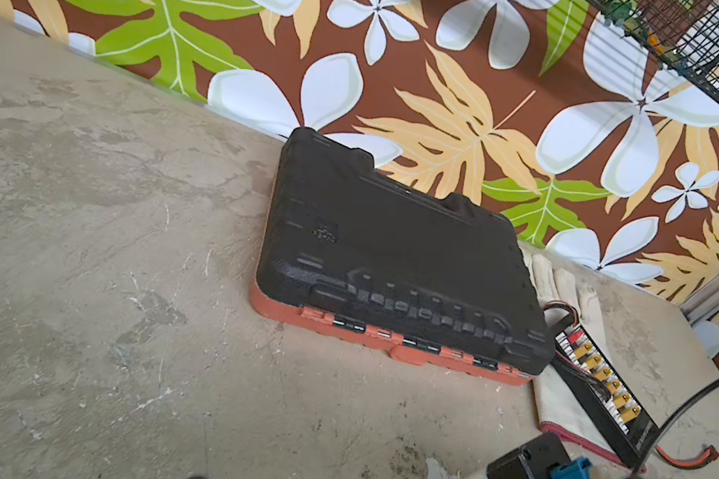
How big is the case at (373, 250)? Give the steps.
Physical size ≈ 25.6 cm
Edge pixels: (268, 216), (537, 304)
Apparent size = √((537 - 268)² + (304 - 216)²) = 283 px
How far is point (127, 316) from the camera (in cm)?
30.2
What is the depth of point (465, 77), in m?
0.541
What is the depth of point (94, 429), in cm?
25.2
